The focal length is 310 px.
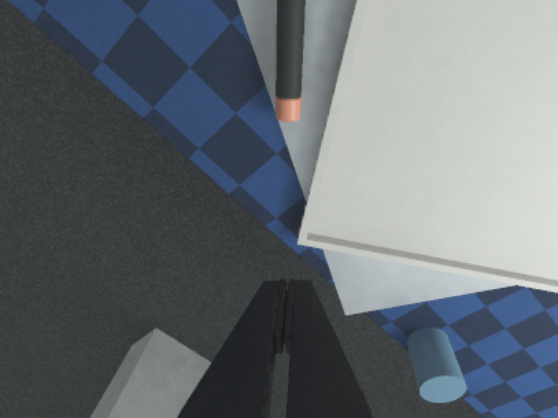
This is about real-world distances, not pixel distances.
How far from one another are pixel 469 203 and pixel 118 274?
1274 mm

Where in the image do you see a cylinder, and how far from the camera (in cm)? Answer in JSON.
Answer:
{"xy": [435, 366], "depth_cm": 24.1}

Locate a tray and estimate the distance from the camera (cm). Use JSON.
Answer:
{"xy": [553, 73], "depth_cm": 14.4}

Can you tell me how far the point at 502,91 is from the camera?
0.503 ft

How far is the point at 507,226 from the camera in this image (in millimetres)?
200

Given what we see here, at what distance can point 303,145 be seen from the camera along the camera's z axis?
0.623ft

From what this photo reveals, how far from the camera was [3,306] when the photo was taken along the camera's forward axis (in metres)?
1.41

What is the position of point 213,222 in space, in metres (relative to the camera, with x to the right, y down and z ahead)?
(-0.197, 0.032, 1.066)

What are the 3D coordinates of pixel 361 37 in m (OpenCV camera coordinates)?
(0.044, -0.090, 0.150)

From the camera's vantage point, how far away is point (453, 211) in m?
0.20

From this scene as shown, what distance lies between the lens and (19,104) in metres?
0.92

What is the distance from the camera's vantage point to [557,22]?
13.2 cm

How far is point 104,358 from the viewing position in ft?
5.05
